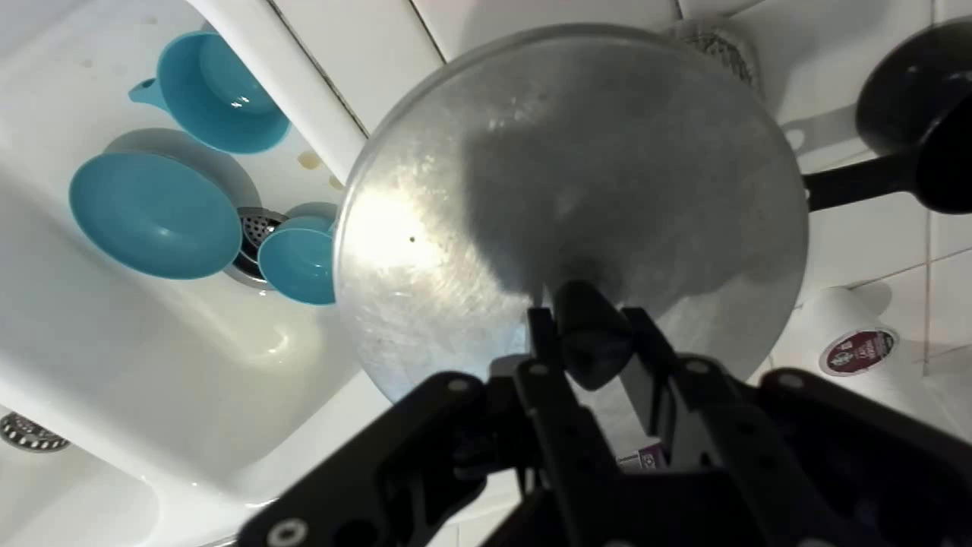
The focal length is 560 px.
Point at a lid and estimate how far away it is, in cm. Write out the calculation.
Pixel: (569, 206)
Opposite edges: (338, 222), (805, 192)
Size in pixels = sqrt((805 - 338)**2 + (222 - 192)**2) = 468 px
Actual size ~ 13.8 cm
Depth = focal length * actual size / size in pixels = 560 * 13.8 / 468 = 16.5 cm
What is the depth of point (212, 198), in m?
0.514
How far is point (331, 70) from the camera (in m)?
0.277
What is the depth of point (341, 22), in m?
0.263
